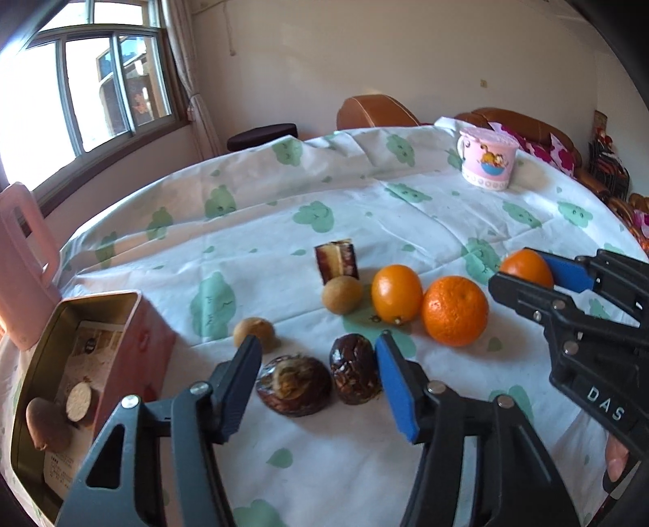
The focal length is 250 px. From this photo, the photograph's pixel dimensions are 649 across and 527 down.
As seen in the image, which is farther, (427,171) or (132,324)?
(427,171)

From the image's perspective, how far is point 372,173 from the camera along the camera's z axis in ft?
1.075

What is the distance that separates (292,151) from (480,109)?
8.813 feet

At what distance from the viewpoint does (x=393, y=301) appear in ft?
0.479

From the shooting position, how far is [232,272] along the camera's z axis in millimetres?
214

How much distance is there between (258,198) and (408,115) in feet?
3.831

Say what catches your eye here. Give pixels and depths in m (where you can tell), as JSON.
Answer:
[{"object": "smooth yellow-orange fruit", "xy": [396, 292], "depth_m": 0.146}, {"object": "pink mug", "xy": [487, 162], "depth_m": 0.272}, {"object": "open pink tin", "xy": [97, 345]}]

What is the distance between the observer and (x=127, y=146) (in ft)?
3.339

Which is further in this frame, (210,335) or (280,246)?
(280,246)

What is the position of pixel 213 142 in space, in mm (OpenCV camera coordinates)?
(-927, -1208, 1843)

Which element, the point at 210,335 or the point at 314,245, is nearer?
the point at 210,335

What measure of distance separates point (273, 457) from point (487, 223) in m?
0.297

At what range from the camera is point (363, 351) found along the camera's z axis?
116 millimetres

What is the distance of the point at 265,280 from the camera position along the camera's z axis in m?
0.204

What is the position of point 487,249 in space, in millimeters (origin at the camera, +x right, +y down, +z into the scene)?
(162, -26, 195)

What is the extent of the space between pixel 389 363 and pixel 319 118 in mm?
2431

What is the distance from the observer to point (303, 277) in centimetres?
20.2

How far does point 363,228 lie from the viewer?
9.56 inches
